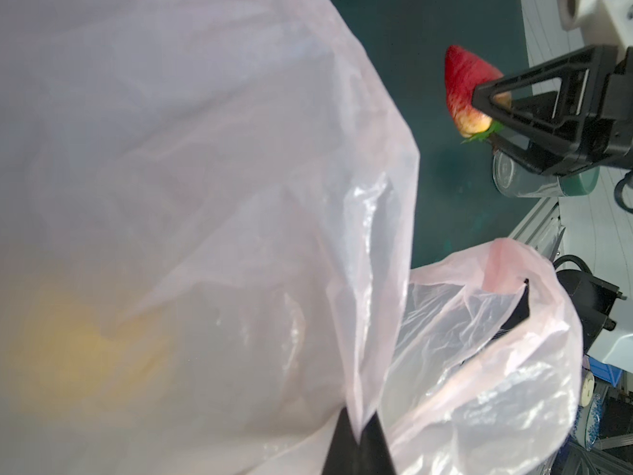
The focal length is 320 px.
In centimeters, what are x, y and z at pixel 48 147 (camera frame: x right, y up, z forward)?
(-13.9, 4.4, 19.0)

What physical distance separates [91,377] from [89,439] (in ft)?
0.113

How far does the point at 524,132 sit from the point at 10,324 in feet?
1.090

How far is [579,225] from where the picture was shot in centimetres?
57.4

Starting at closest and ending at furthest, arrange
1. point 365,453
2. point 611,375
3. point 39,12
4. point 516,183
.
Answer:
point 365,453 < point 39,12 < point 611,375 < point 516,183

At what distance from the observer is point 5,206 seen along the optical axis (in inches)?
7.23

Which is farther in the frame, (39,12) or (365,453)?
(39,12)

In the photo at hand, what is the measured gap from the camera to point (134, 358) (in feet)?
0.694

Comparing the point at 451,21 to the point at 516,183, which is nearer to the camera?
the point at 451,21

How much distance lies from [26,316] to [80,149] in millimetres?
88

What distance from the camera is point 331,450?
0.255 ft

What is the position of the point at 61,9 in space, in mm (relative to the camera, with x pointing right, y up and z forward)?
(-129, 109, 187)

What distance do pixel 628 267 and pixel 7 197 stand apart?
2.730 ft

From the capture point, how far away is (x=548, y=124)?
20.8 cm

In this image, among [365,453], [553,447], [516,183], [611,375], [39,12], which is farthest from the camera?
[516,183]

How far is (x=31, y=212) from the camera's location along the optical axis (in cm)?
18.9

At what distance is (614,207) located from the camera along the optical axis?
51.3cm

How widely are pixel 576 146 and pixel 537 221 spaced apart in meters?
0.409

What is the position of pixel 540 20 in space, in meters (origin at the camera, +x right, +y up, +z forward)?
(0.346, 0.312, 0.463)

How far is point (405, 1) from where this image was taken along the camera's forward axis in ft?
1.061

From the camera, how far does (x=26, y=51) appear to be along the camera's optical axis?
0.183 metres

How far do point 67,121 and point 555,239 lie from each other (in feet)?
2.395

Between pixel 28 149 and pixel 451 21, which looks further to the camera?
pixel 451 21
